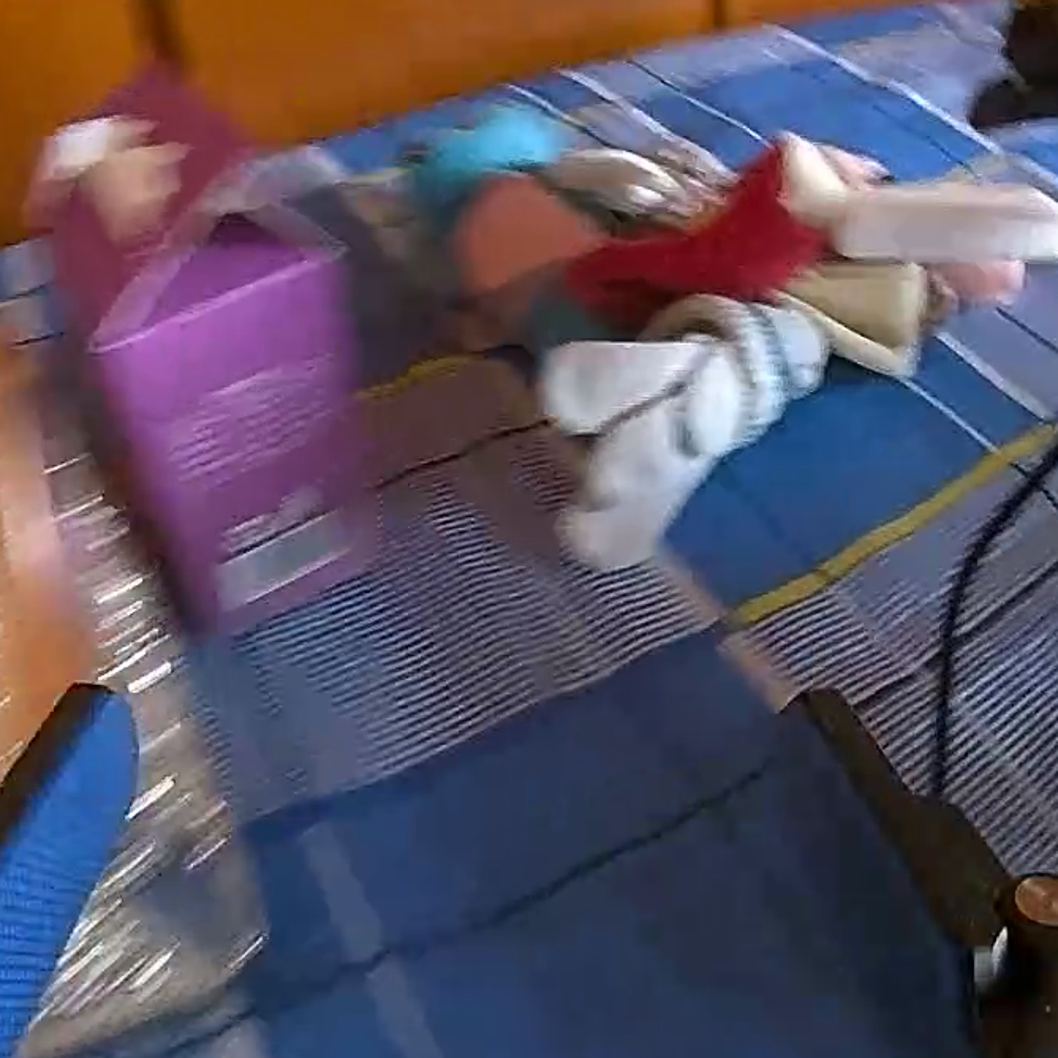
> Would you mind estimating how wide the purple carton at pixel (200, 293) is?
Approximately 6.5 cm.
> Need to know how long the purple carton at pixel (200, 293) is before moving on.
Roughly 16.1 cm at its longest.
